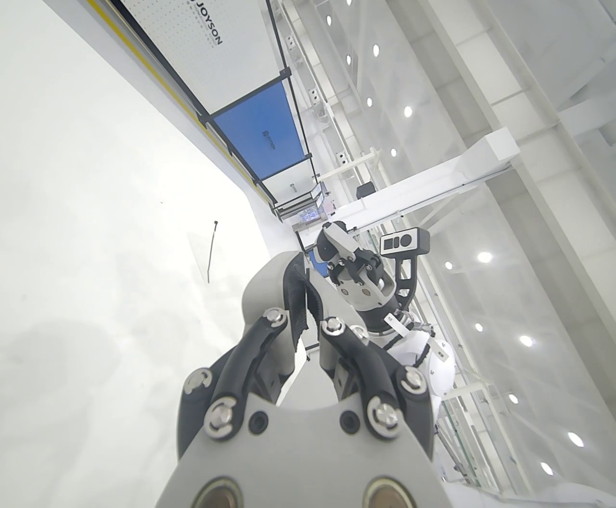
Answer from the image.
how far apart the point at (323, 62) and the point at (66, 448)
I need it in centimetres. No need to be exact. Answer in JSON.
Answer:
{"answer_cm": 646}
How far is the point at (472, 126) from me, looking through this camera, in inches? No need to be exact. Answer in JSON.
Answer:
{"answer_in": 108}
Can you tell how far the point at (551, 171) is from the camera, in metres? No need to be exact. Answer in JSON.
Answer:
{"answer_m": 2.11}
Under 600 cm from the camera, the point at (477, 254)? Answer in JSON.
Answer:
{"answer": true}
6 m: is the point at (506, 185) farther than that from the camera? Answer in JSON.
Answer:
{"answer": false}
